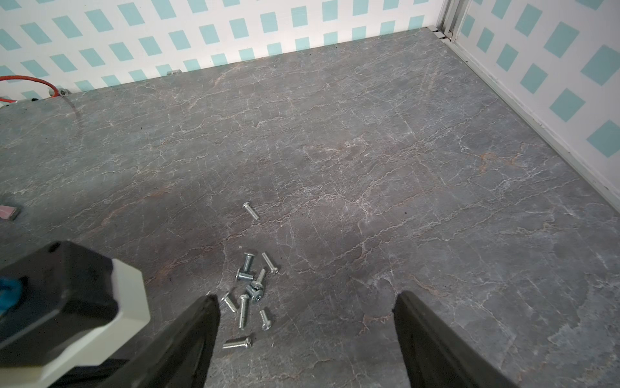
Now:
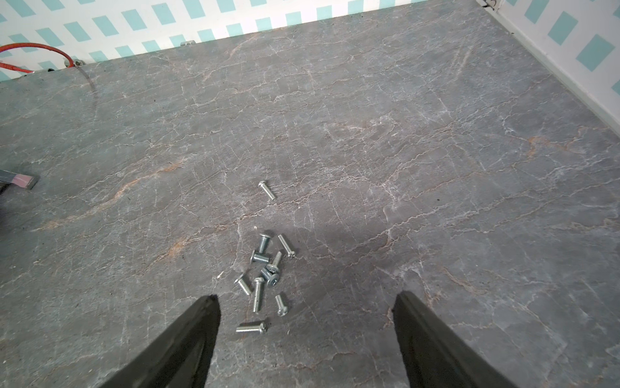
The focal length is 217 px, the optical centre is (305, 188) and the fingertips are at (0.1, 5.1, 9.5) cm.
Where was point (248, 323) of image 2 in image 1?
[234, 339]
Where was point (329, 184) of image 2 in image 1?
[308, 202]
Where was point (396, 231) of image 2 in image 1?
[369, 244]
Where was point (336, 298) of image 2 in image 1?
[317, 309]
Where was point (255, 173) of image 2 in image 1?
[240, 195]
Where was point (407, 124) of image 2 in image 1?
[377, 145]
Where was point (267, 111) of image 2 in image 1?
[250, 135]
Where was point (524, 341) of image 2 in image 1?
[481, 336]
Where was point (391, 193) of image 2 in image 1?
[364, 208]
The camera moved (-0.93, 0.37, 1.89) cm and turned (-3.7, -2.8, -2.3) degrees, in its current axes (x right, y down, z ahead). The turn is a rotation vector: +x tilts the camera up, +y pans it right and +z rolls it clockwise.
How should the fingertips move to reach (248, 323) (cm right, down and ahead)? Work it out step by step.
Match in image 1: (234, 339)
Lens distortion: small
Without the rotation = (234, 339) rotated by (3.7, 2.8, 2.3) degrees = (243, 315)
Shift in y = 315 - 323 = -8 px, too small to triangulate
Depth ≈ 16.8 cm
Right of the camera ≈ -4.4 cm
Down from the camera ≈ 9.8 cm
Offset = (right, down, depth) - fingertips = (-4.4, 9.8, 16.8) - (0.1, 5.1, 9.5) = (-4.5, 4.7, 7.3) cm
Between the fingers? no
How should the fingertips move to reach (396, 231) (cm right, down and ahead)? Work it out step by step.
Match in image 1: (369, 244)
Lens distortion: small
Without the rotation = (369, 244) rotated by (3.7, 2.8, 2.3) degrees = (378, 233)
Shift in x = 378 - 396 = -18 px
Pixels from centre = 378 - 305 = 73 px
Depth = (focal length * move right - pixels from centre * move ahead) / shift = (217 * (-0.93) - 73 * 1.89) / (-18) = (-201.81 - 137.97) / (-18) = -339.78 / (-18) = 18.9 cm
Right of the camera ≈ 8.0 cm
Down from the camera ≈ 3.6 cm
Offset = (right, down, depth) - fingertips = (8.0, 3.6, 18.9) - (0.1, 5.1, 9.5) = (7.9, -1.5, 9.4) cm
Between the fingers? no
